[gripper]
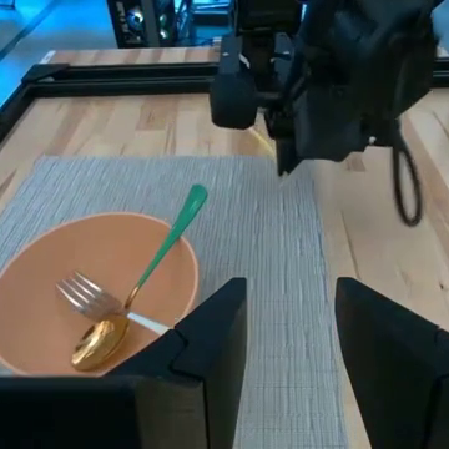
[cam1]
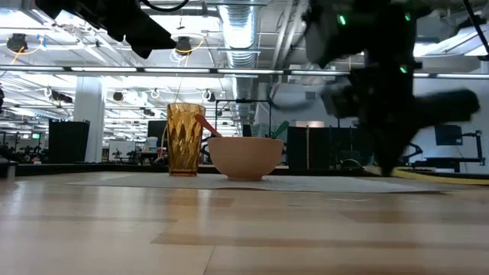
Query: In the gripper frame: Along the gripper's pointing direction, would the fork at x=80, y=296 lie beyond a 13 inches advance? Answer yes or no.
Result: no
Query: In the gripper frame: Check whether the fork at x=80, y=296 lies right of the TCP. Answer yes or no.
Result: no
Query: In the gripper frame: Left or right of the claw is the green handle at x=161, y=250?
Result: left
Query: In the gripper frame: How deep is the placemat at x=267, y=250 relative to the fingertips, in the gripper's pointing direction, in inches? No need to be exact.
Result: 11 inches
